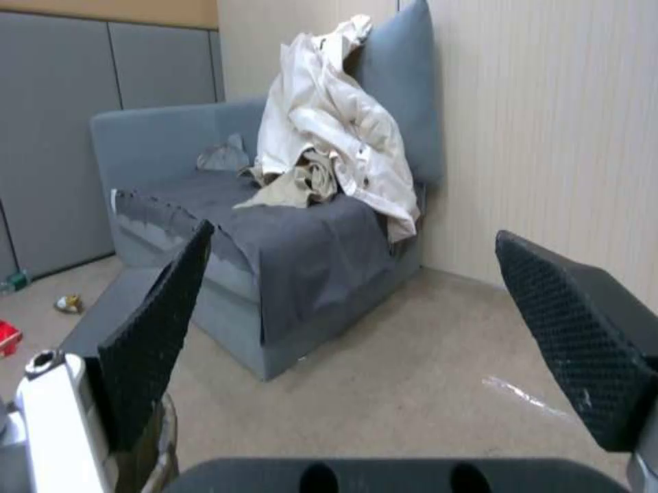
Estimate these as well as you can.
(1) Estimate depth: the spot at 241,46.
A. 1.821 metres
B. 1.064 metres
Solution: A.
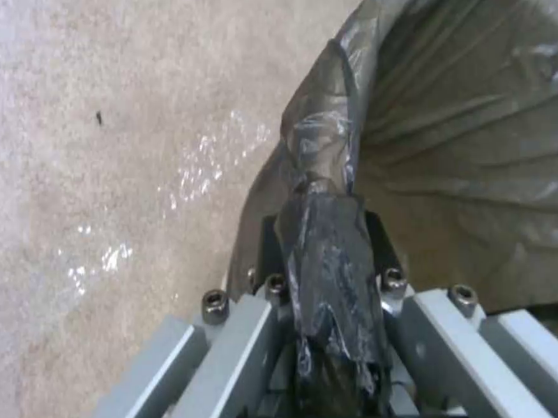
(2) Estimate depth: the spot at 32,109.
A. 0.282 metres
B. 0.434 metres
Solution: A.
